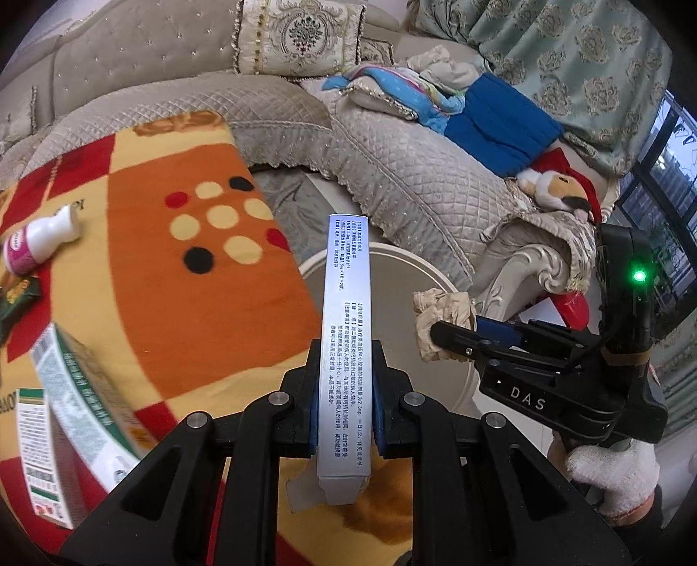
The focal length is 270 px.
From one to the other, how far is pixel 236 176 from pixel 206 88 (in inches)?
35.20

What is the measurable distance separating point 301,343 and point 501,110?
3.743 ft

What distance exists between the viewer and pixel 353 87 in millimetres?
833

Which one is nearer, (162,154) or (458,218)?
(162,154)

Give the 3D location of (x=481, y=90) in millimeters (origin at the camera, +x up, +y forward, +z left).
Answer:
(822, 807, -580)

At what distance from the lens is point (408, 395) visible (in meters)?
0.077

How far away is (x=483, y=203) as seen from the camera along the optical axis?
25.26 inches

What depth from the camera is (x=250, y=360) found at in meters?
0.174

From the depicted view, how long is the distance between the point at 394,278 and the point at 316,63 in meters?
1.330

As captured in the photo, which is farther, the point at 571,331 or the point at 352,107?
the point at 352,107

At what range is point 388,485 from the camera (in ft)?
0.471

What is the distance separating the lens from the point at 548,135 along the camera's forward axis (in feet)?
2.203

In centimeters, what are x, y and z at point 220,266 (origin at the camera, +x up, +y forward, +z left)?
(1.5, 21.0, 10.6)

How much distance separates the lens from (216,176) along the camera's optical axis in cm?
27.9

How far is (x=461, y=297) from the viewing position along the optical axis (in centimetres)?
18.5

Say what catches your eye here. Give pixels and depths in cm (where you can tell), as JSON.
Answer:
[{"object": "quilted beige sofa", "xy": [414, 174], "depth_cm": 73.2}, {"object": "plush toy", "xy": [558, 187], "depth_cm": 66.5}, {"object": "orange patterned blanket", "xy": [174, 261], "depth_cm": 20.1}, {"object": "long silver medicine box", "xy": [344, 314], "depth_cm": 9.7}, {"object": "dark wrapper", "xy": [18, 298]}, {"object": "pink label", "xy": [23, 250]}]

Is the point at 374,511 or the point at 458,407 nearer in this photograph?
the point at 374,511

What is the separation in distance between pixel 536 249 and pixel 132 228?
2.355ft
